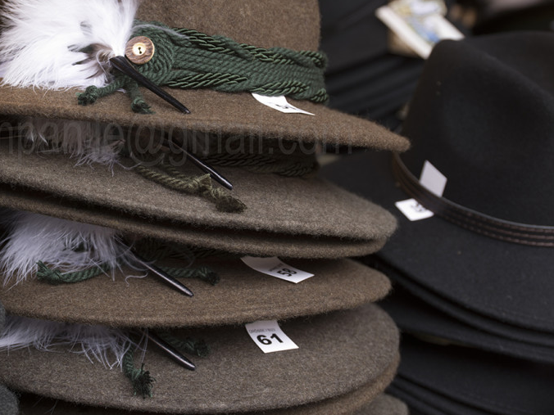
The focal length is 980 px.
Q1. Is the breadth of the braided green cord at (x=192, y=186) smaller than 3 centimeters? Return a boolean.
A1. True

